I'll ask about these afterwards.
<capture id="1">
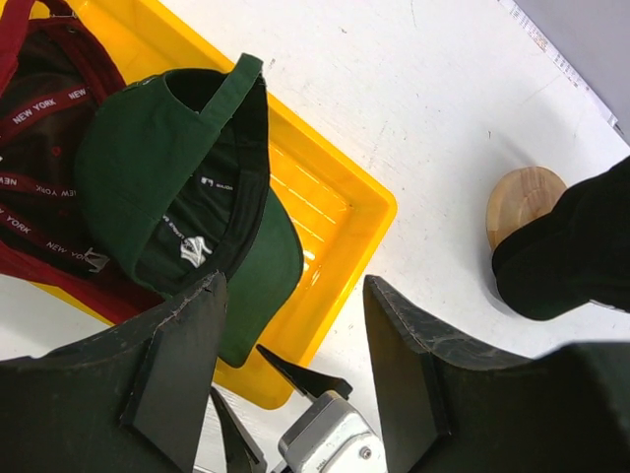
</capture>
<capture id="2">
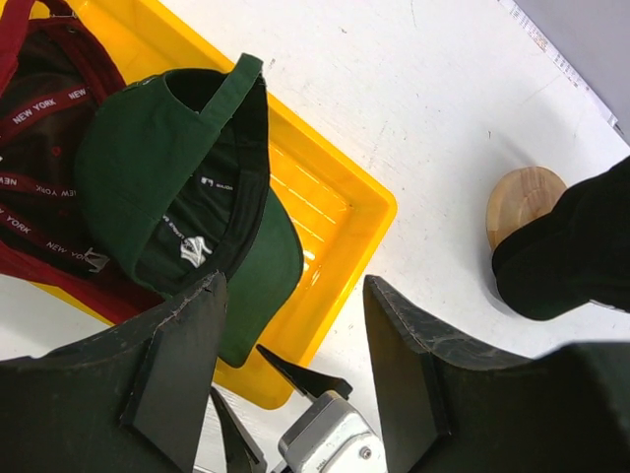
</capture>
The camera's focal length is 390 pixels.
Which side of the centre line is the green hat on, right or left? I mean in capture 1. left
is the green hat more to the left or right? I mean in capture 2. left
